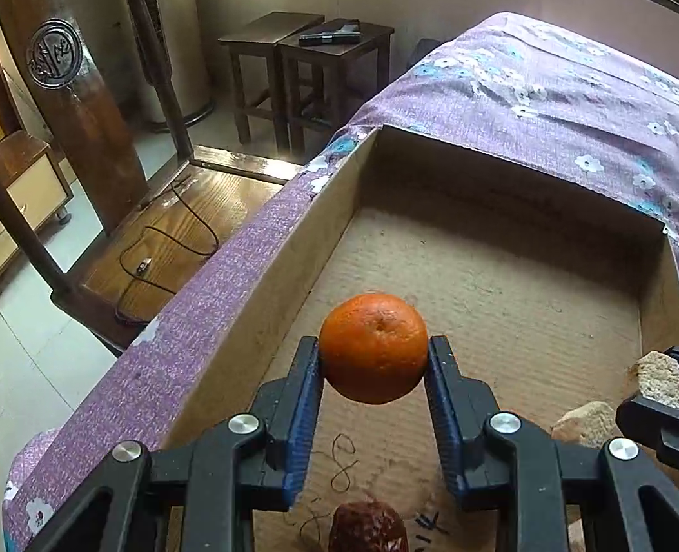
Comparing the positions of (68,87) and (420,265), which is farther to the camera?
(68,87)

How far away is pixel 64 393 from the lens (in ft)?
3.06

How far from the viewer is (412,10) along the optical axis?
3.757ft

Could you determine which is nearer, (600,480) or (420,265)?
(600,480)

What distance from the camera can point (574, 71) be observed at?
406 mm

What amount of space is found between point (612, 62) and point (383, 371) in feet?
2.11

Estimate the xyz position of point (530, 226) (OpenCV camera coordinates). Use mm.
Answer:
(121, -30, 229)

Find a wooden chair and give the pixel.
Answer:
[52, 66]

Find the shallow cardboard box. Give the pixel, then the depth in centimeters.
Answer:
(272,260), 16.5 centimeters

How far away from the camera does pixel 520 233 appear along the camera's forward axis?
0.23m

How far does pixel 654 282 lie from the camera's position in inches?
7.47

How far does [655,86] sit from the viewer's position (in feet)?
1.36

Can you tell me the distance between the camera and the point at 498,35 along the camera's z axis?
1.478ft

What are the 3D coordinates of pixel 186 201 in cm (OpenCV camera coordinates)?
(-27.0, -12.5, 64.7)

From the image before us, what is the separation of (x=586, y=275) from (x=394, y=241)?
12.2 centimetres

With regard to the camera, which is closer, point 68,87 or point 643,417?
point 643,417

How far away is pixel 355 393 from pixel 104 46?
186.9 cm

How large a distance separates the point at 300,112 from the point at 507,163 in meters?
1.33

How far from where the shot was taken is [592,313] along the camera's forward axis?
0.19 metres
